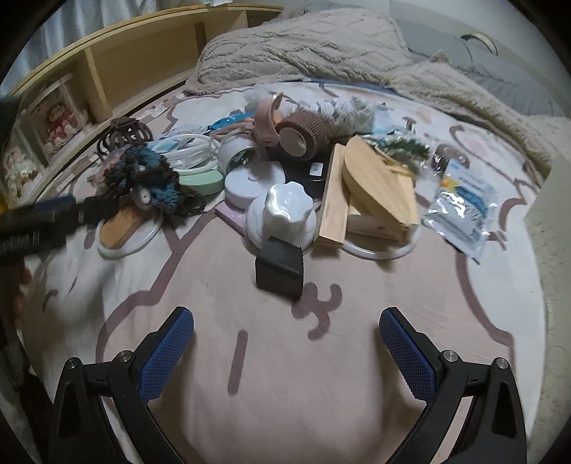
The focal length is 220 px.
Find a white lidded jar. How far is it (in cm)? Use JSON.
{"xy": [284, 211], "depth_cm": 12.4}
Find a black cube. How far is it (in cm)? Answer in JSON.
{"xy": [279, 266], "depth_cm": 12.2}
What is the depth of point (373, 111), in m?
0.166
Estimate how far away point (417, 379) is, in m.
0.064
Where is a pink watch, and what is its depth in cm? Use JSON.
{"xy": [268, 121], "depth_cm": 14.3}
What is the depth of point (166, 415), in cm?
8.6
